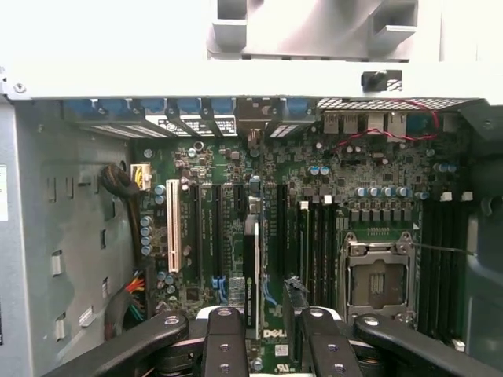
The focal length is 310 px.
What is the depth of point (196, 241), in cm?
29.7
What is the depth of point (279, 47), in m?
0.303
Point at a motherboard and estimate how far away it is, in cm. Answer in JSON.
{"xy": [322, 206], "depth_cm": 29.3}
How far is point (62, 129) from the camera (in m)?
0.183
